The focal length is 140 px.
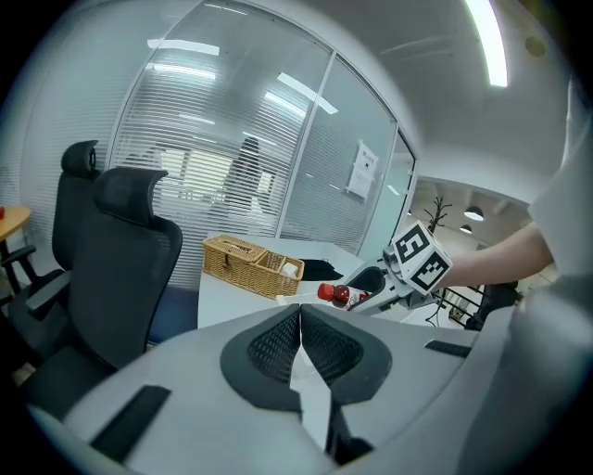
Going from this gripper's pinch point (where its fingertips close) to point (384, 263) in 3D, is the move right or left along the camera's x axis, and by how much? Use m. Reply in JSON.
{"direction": "right", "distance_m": 0.160}

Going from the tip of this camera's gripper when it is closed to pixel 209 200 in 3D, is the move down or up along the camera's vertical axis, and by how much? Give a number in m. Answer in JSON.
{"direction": "up", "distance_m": 0.249}

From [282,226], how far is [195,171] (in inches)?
23.78

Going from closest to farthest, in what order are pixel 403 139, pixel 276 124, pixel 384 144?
pixel 276 124, pixel 384 144, pixel 403 139

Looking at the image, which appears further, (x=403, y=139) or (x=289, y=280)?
(x=403, y=139)

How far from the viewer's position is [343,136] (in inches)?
36.74

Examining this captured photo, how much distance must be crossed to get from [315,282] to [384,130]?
1.679 m

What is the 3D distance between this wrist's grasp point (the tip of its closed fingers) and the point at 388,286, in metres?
0.178

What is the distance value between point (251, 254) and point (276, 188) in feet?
1.883

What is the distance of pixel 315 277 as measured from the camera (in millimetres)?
543

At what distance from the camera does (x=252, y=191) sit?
30.37 inches

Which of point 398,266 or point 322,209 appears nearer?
point 398,266

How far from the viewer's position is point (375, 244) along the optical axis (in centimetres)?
176.7

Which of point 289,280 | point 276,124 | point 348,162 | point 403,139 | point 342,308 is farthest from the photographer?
point 403,139

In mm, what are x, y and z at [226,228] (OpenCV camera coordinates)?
(-419, -49, 765)

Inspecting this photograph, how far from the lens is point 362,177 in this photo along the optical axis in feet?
3.856

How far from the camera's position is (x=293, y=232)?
100.7 cm

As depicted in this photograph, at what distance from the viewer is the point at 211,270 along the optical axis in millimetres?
373

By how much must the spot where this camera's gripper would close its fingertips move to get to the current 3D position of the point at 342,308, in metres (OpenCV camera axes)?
(0.073, 0.079, 0.126)

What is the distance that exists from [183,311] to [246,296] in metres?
0.480

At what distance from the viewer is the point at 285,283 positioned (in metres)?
0.354

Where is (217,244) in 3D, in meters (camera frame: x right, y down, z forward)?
(-0.234, 0.021, 0.372)

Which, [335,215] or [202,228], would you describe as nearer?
[202,228]

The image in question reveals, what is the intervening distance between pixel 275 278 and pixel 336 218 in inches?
37.72

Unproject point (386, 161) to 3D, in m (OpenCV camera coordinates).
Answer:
(0.994, -0.846, 1.310)

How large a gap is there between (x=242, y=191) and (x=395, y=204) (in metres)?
2.023

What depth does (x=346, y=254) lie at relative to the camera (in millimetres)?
999
